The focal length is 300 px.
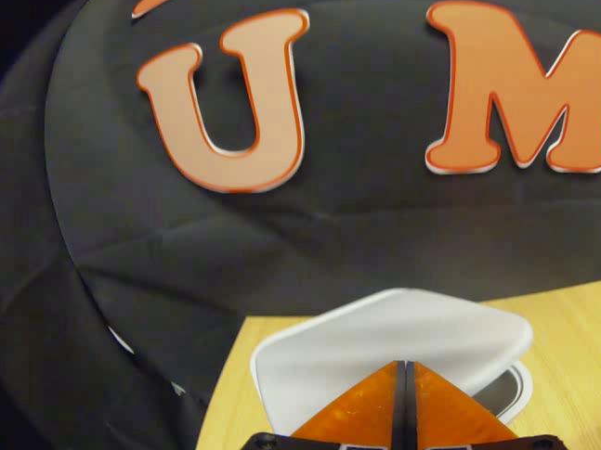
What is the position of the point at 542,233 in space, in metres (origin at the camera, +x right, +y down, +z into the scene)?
(0.445, 0.012, 0.421)

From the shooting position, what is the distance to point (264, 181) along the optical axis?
46.4 cm

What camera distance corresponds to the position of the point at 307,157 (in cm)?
42.9

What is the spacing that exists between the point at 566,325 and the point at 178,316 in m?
0.94

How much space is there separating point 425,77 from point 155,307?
2.486 ft

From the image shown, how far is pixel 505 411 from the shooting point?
0.501 feet

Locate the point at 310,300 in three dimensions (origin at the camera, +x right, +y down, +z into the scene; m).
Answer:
(0.017, 0.183, 0.627)

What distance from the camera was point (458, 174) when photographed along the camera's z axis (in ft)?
1.30

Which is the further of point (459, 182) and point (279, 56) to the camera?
point (459, 182)

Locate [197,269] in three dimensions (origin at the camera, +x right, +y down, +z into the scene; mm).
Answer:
(-227, 100, 609)

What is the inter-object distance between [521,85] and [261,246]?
0.54 m

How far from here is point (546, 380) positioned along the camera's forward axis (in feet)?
1.10

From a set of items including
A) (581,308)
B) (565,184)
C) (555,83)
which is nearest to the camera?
(555,83)

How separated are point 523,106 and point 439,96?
13.0 centimetres

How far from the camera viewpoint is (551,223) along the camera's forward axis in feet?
1.33

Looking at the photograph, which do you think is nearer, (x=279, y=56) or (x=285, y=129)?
(x=279, y=56)

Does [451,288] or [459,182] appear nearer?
[459,182]

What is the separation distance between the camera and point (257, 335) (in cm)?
72.8

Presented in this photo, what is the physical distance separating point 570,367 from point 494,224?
38.2 centimetres

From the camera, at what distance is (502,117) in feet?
1.07

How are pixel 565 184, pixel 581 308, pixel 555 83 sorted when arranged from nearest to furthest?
1. pixel 555 83
2. pixel 565 184
3. pixel 581 308

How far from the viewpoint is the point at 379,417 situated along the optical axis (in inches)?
3.39

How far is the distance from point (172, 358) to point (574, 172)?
1.07 metres
